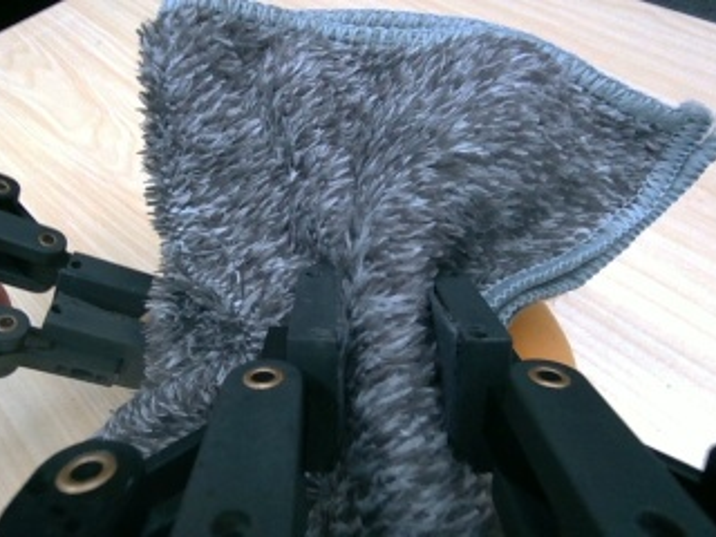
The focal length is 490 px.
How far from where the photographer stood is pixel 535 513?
6.1cm

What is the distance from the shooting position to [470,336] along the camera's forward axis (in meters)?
0.08

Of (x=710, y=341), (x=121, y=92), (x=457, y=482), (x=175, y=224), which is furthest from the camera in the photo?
(x=121, y=92)

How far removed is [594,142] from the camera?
0.12 meters

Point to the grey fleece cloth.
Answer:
(401, 168)

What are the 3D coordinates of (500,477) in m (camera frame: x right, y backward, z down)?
(0.021, -0.072, 0.031)

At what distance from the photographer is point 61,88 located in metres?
0.36

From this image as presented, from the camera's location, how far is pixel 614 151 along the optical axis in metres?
0.12

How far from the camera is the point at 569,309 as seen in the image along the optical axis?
9.43 inches

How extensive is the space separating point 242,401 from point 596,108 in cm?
10.5

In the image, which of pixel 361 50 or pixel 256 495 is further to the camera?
pixel 361 50

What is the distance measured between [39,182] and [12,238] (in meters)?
0.20

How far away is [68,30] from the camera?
0.40m

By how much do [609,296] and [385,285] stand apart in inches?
7.55

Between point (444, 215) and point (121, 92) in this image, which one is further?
point (121, 92)

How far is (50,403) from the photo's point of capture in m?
0.22

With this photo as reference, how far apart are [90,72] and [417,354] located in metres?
0.39

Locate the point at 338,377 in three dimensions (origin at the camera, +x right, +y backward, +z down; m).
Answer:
(-0.003, -0.078, 0.017)
